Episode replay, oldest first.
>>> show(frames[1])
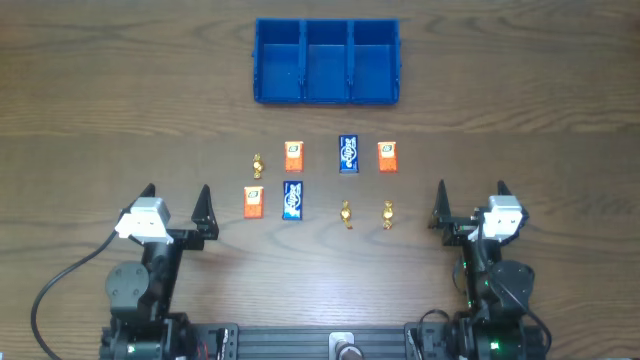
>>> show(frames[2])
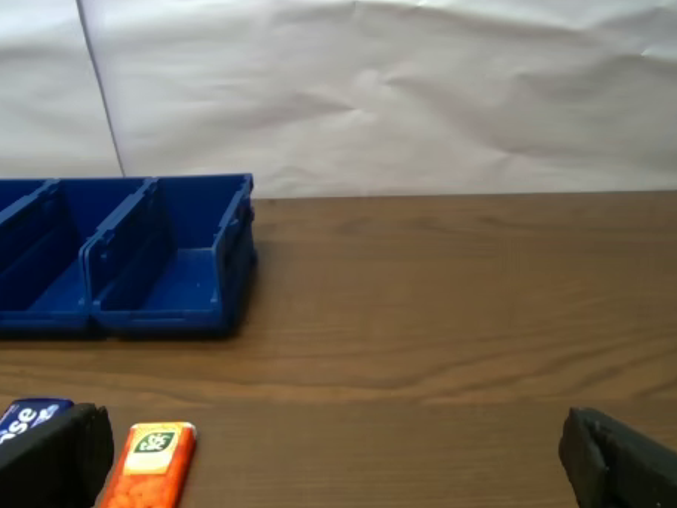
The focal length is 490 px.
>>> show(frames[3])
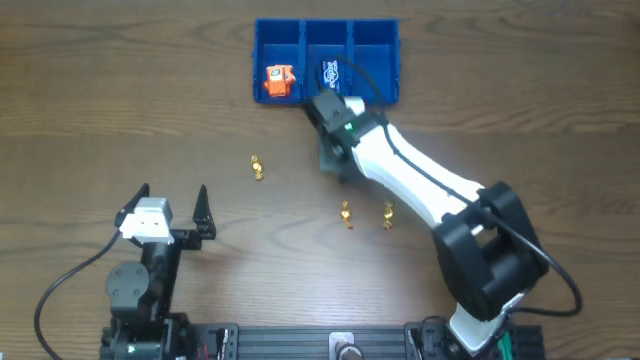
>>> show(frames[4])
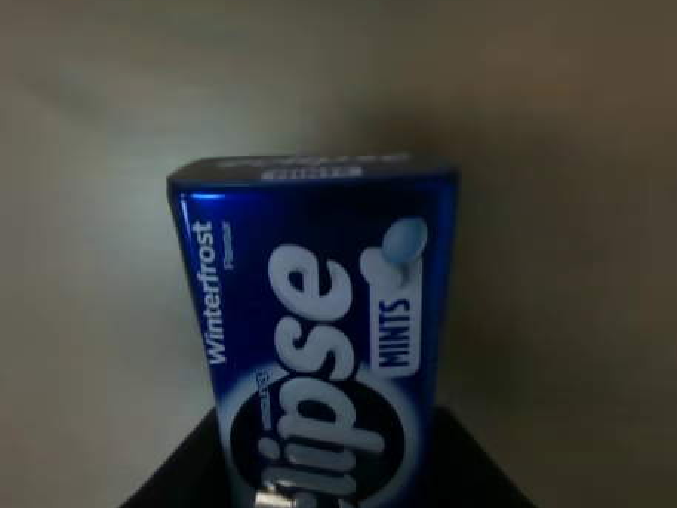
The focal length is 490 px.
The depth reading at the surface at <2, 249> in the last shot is 16.1 cm.
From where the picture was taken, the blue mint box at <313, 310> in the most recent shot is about 6.9 cm away.
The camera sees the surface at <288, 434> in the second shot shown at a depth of 29.7 cm.
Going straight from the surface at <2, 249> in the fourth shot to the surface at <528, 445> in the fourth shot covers 19.1 cm.
